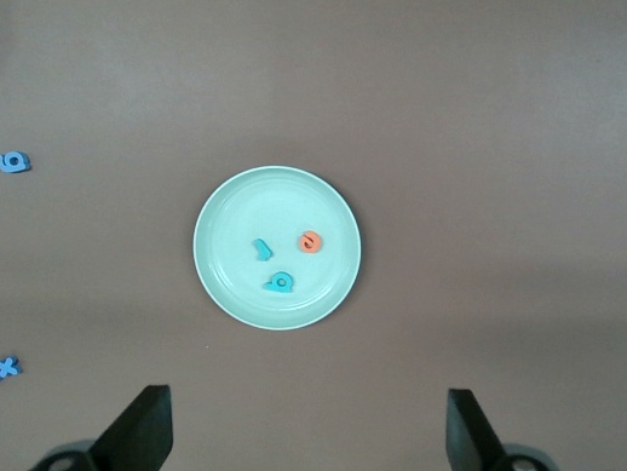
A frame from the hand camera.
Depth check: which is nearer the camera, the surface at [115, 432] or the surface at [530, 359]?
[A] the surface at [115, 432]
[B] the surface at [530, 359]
A
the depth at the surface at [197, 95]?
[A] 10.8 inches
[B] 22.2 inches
B
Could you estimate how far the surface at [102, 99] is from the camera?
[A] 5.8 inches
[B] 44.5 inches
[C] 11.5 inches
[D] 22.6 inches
D
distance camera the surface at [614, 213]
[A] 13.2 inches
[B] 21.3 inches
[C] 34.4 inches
B
